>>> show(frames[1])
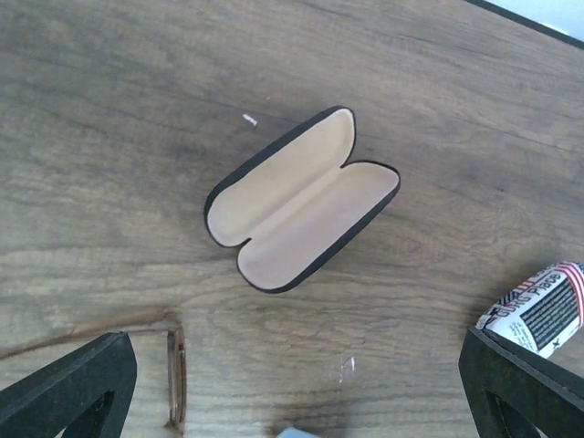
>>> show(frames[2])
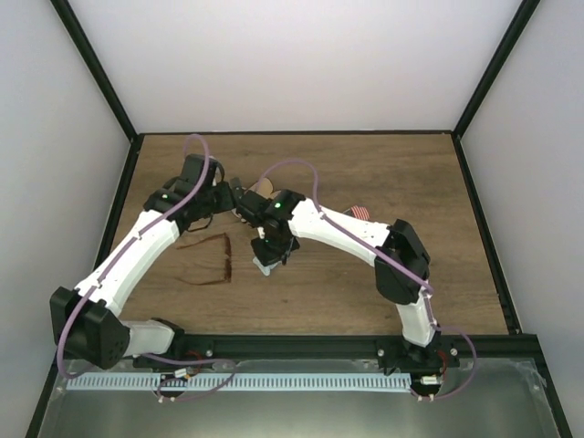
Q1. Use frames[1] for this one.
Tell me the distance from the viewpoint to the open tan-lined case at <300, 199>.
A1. 12.5 inches

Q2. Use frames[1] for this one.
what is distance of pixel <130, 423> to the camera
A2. 9.8 inches

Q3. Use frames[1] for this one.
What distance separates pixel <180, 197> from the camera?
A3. 11.4 inches

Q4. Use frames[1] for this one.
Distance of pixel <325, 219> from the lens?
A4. 11.5 inches

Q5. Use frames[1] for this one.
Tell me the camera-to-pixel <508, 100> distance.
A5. 17.2 inches

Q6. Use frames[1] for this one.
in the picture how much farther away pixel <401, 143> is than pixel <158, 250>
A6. 3.8 inches

